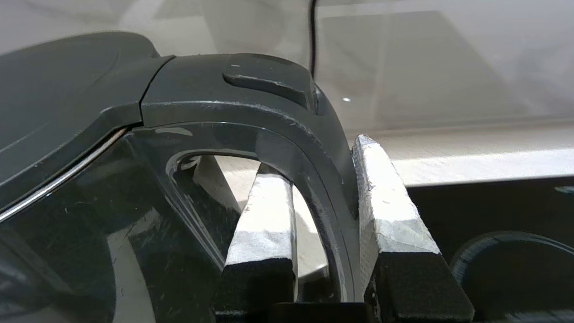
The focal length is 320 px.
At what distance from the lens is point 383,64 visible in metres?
0.38

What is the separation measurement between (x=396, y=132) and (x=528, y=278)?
0.763 feet

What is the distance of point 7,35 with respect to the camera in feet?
1.15

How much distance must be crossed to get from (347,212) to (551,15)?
0.40 m

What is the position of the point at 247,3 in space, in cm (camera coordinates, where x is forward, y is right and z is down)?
(33.4, -4.1, -16.5)

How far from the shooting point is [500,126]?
45.3 cm

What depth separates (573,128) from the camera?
0.46 m

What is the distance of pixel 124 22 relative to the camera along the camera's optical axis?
1.131ft

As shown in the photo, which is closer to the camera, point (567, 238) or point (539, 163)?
point (567, 238)

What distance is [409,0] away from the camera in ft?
1.10

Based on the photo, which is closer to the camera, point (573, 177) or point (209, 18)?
point (209, 18)

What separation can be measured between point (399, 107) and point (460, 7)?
0.13m

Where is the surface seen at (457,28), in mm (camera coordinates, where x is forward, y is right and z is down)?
(356, 193, -151)

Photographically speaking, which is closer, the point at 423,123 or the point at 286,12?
the point at 286,12

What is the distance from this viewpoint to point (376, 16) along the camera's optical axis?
0.35 meters

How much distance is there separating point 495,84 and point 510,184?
0.14 meters

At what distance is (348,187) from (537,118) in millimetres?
479

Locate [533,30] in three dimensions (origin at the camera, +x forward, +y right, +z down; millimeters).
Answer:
(358, 283, -151)

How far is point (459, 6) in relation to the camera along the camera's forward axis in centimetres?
34.0

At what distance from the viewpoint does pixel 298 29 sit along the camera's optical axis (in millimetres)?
353

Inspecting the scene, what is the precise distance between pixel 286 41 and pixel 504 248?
34.9 centimetres
